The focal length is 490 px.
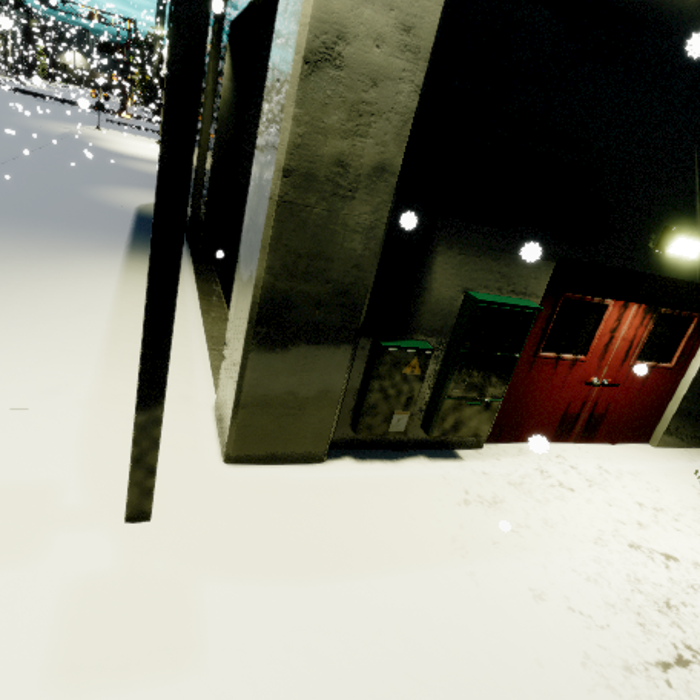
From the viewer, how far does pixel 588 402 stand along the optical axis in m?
6.25

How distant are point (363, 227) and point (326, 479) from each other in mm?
2321

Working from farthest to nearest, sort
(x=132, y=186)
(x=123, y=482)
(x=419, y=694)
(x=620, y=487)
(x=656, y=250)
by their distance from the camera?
1. (x=132, y=186)
2. (x=620, y=487)
3. (x=656, y=250)
4. (x=123, y=482)
5. (x=419, y=694)

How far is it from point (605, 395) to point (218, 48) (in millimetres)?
9517

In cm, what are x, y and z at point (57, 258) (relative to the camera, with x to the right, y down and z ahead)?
(-495, -155, 825)

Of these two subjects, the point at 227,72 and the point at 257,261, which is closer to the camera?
the point at 257,261

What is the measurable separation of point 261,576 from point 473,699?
153cm

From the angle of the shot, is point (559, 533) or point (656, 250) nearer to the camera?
point (559, 533)

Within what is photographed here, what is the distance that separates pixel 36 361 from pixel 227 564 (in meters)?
3.36

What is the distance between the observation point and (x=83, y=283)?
7.55 meters

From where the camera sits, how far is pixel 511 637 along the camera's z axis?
354 cm

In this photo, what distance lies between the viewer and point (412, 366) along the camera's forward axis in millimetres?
4665

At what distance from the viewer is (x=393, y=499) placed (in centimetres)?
459

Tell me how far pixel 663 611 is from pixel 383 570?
94.5 inches

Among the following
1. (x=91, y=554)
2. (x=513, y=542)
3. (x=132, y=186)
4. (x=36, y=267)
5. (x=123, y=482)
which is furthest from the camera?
(x=132, y=186)

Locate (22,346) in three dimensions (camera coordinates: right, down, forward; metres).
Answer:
(-3.65, -0.05, 5.47)

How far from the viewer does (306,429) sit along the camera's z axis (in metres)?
4.57

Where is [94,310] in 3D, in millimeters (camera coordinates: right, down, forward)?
(-3528, -548, 6756)

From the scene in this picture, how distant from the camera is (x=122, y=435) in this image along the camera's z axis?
4.49 metres

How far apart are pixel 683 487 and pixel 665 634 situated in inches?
113

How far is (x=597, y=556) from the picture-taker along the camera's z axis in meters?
4.56

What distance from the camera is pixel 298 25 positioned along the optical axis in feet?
10.4

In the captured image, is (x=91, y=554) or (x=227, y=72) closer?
(x=91, y=554)
